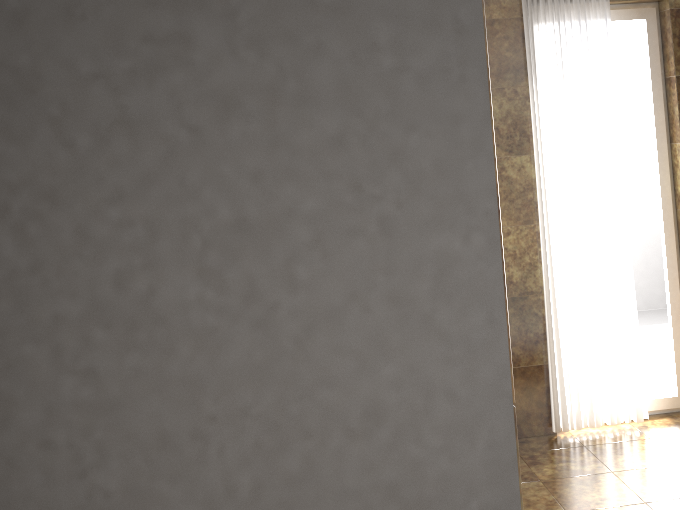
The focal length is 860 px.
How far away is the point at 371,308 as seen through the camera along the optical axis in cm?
53

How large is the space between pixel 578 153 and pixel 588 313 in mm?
816

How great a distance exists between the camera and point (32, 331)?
51 centimetres

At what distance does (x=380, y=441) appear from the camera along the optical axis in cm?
54

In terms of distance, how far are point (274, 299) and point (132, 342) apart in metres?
0.08

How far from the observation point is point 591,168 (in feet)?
14.5

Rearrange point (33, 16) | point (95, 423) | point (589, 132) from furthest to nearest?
point (589, 132)
point (95, 423)
point (33, 16)

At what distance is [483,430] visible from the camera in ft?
1.78

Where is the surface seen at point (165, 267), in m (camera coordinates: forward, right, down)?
(0.51, -0.10, 0.01)

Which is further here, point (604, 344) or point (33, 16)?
point (604, 344)

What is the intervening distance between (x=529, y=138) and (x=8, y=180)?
412 cm

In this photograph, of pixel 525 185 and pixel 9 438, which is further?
pixel 525 185

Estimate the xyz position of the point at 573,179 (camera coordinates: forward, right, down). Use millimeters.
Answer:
(4436, 1204, -388)

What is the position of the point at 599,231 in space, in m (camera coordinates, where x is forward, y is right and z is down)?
(4.48, 1.34, -0.12)

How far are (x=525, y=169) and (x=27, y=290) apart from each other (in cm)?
411

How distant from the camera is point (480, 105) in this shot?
517 mm

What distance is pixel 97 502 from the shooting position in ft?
1.73

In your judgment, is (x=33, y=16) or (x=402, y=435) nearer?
(x=33, y=16)

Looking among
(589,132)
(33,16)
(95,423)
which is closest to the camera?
(33,16)

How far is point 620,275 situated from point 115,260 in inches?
170

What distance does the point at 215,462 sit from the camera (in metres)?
0.53

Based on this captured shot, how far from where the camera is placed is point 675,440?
4.40 meters

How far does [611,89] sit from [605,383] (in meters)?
1.50
